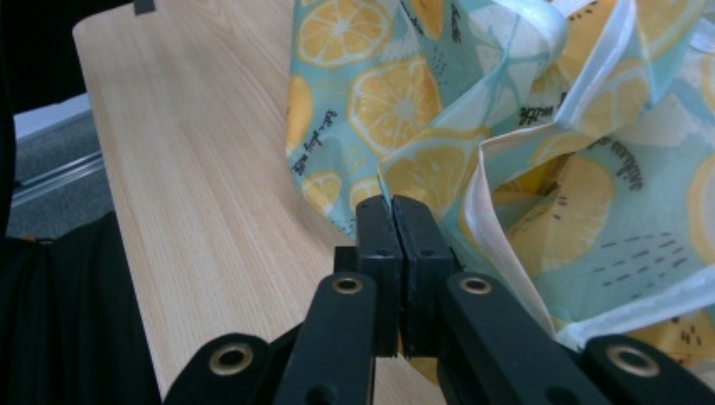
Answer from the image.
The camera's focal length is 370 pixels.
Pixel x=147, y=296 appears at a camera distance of 18.0 cm.
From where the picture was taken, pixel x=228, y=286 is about 17.9 cm away.
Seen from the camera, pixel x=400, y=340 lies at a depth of 9.0 cm.
